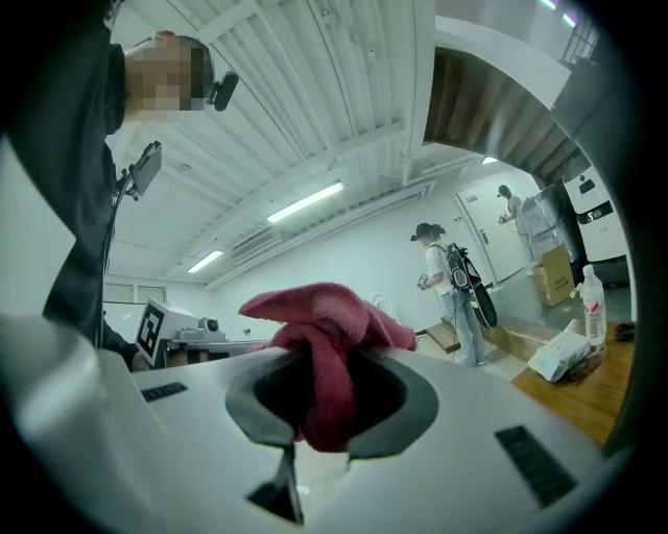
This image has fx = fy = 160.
Camera-to-pixel <288, 280> range?
3.44 m.

is there a red cloth here
Return a boolean.
True

Depth of pixel <307, 335> from the viewer?
0.09 m.

